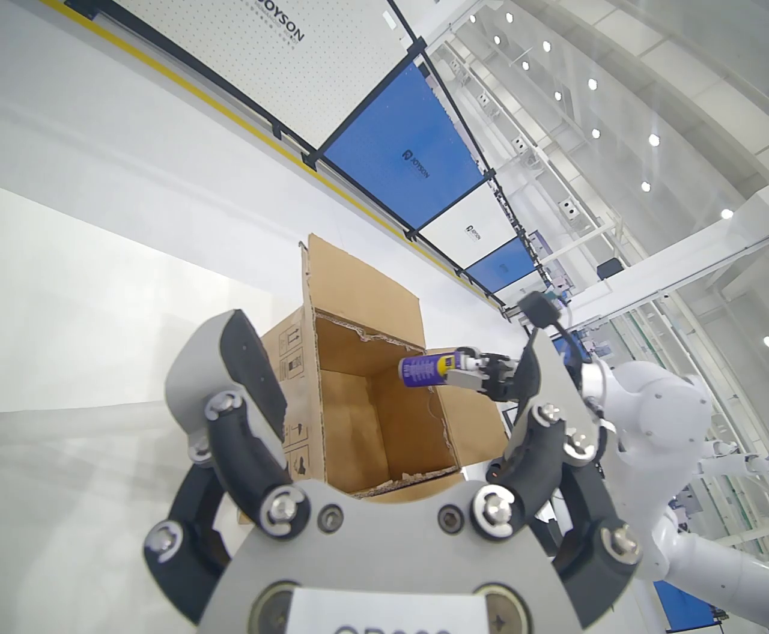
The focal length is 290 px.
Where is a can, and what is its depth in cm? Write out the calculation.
Position in the image: (417, 370)
Opposite edges: (429, 354), (432, 385)
Apparent size = √((432 − 429)² + (385 − 354)²) = 31 px
Real size ≈ 4.3 cm
Distance from the camera = focal length × real size / apparent size = 290 × 4.3 / 31 = 40.2 cm
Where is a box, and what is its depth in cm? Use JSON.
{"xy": [361, 432], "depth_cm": 56.4}
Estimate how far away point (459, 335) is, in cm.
323.5
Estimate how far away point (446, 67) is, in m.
4.939
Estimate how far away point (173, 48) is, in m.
1.481
